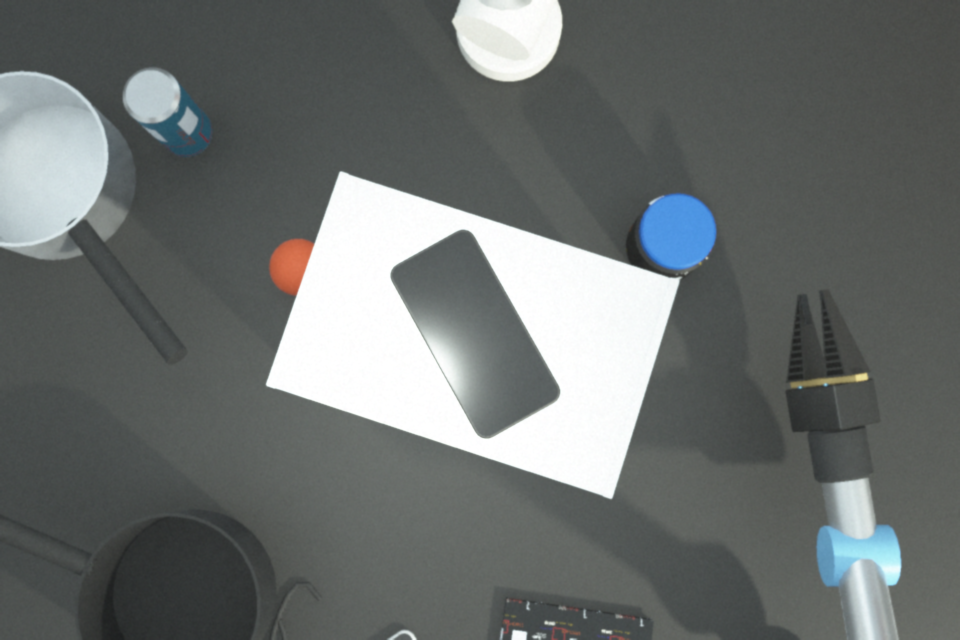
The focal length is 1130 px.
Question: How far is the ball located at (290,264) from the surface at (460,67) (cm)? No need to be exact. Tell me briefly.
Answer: I get 28 centimetres.

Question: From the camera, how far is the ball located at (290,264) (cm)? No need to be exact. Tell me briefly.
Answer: Maybe 110 centimetres.

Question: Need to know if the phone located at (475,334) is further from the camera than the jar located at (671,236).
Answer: No.

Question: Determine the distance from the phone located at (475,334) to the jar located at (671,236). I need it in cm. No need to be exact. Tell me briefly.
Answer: Roughly 30 centimetres in a straight line.

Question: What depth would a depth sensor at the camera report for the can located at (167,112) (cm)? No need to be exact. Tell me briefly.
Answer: Estimated at 104 centimetres.

